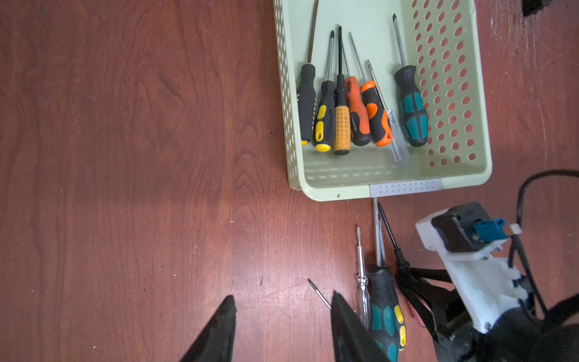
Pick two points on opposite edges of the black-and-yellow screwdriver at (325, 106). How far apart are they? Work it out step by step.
Actual size ≈ 15.7 cm
Opposite edges: (322, 151), (332, 30)
Size in pixels = √((332 − 322)² + (151 − 30)²) = 121 px
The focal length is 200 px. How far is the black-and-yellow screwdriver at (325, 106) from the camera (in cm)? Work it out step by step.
Depth = focal length × actual size ÷ size in pixels = 200 × 15.7 ÷ 121 = 26.0 cm
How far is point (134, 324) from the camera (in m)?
0.212
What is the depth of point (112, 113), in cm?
21.9
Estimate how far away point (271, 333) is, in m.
0.239
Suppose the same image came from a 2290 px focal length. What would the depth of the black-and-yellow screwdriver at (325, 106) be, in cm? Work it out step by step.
Depth = focal length × actual size ÷ size in pixels = 2290 × 15.7 ÷ 121 = 297.1 cm
